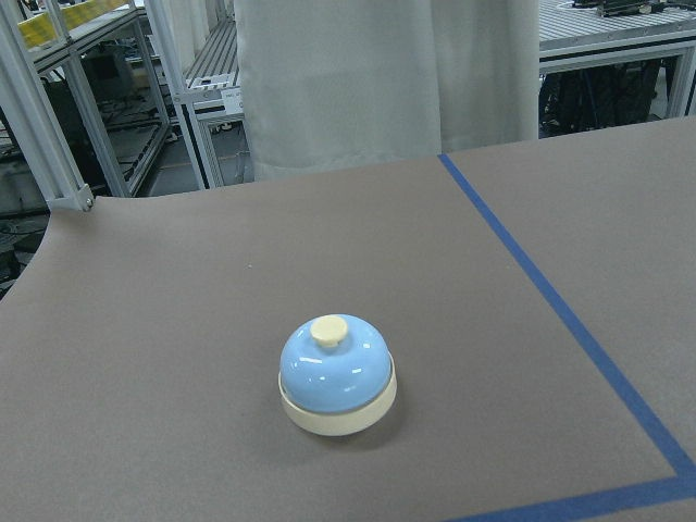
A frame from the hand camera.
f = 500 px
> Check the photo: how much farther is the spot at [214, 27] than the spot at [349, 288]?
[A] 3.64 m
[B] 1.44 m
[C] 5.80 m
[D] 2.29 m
[B]
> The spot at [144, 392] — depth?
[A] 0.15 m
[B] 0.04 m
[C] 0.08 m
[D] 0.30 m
[D]
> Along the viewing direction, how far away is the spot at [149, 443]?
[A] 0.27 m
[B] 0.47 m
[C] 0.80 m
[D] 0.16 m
[A]
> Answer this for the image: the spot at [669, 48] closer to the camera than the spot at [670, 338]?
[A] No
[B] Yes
[A]
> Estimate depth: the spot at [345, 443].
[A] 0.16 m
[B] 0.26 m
[B]
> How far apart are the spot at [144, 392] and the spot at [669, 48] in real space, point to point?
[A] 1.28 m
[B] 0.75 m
[A]
